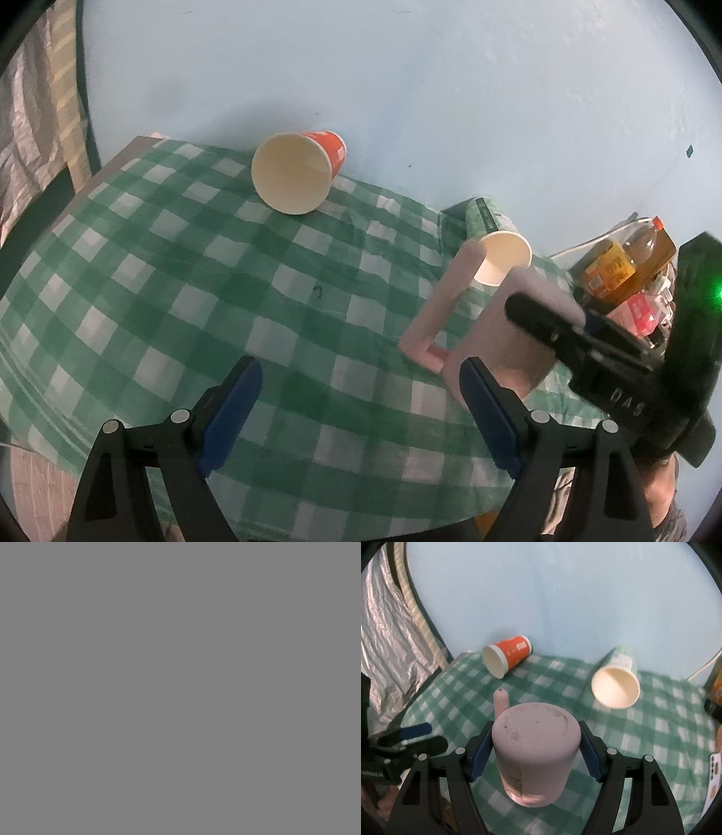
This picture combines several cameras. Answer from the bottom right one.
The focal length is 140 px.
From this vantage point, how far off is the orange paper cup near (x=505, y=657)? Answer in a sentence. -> The orange paper cup near (x=505, y=657) has a depth from the camera of 0.293 metres.
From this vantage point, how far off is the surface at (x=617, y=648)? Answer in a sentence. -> The surface at (x=617, y=648) has a depth from the camera of 0.251 metres.
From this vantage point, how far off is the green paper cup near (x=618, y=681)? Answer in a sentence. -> The green paper cup near (x=618, y=681) has a depth from the camera of 0.254 metres.
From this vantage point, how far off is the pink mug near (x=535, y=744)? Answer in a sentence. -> The pink mug near (x=535, y=744) has a depth from the camera of 0.081 metres.
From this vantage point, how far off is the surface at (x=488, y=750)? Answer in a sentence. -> The surface at (x=488, y=750) has a depth from the camera of 0.091 metres.
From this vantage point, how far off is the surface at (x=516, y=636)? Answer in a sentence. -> The surface at (x=516, y=636) has a depth from the camera of 0.368 metres.
